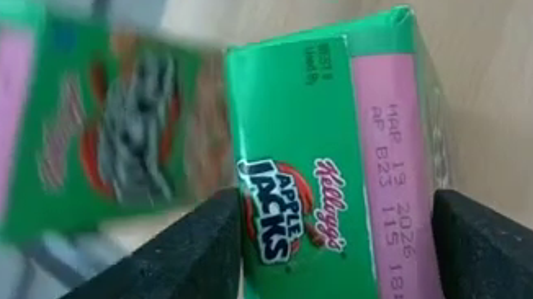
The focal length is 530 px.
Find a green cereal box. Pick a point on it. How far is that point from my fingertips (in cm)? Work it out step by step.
Where the fingertips would meet: at (339, 211), depth ~ 11.0 cm
Green cereal box: at (80, 136), depth ~ 16.9 cm
Forward = object depth - fingertip depth = 16.9 - 11.0 = 5.9 cm
Right of the fingertips ~ -7.7 cm
Down from the fingertips ~ -1.4 cm
Total distance = sqrt(forward**2 + right**2 + down**2) = sqrt(5.9**2 + (-7.7)**2 + (-1.4)**2) = 9.8 cm
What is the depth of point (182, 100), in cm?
20.8
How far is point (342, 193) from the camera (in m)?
0.097
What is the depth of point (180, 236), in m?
0.082
